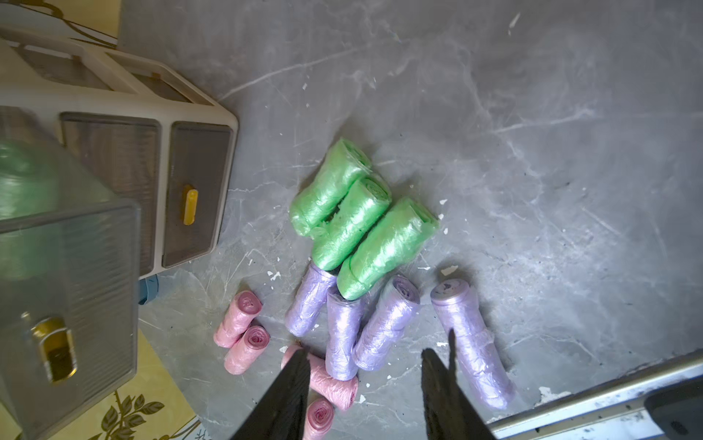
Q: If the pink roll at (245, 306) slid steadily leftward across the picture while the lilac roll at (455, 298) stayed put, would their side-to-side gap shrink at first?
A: no
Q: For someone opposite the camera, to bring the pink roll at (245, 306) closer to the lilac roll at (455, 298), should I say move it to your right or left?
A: left
